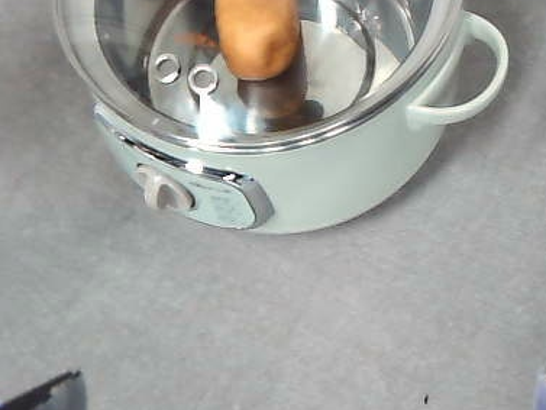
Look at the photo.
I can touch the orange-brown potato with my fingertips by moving 4.0 centimeters to the left, 6.4 centimeters up and 30.6 centimeters forward.
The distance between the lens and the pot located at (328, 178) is 38.4 centimeters.
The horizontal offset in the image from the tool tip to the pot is 0.3 centimeters to the right.
